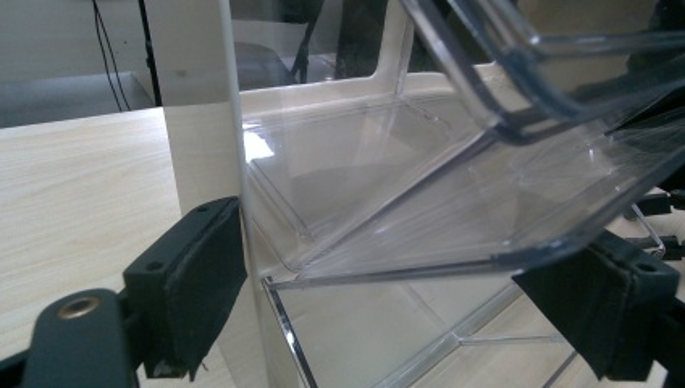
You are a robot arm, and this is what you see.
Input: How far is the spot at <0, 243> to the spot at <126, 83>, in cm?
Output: Approx. 141.0 centimeters
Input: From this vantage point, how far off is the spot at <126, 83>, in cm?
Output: Approx. 140.4 centimeters
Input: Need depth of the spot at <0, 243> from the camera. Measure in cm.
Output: Approx. 24.1 centimeters
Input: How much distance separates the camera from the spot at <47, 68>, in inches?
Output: Approx. 49.1 inches
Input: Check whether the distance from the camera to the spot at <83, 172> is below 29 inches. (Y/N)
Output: Y
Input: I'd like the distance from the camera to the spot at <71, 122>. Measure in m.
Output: Approx. 0.359 meters
